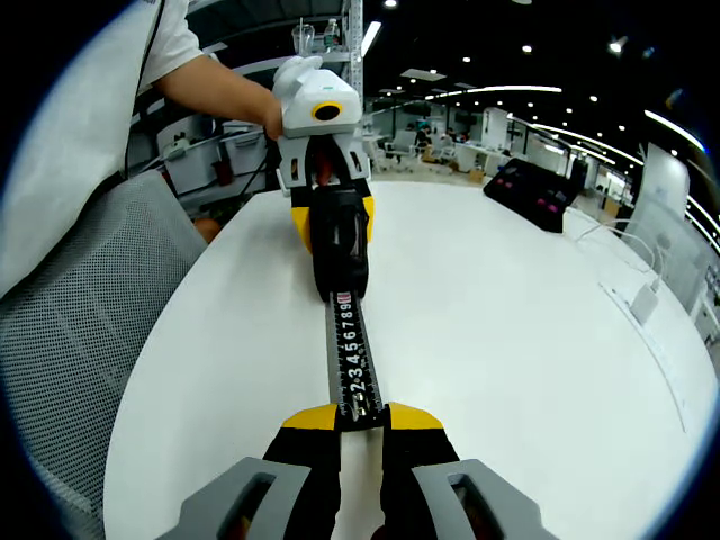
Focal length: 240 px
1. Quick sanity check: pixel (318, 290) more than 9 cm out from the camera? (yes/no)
yes
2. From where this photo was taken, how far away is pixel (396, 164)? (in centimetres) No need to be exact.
412
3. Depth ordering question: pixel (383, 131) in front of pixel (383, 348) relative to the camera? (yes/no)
no
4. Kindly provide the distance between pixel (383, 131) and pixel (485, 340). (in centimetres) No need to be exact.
577
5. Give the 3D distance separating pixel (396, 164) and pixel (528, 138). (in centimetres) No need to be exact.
337
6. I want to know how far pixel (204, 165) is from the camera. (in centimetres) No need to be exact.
96
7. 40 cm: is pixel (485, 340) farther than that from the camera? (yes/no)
no
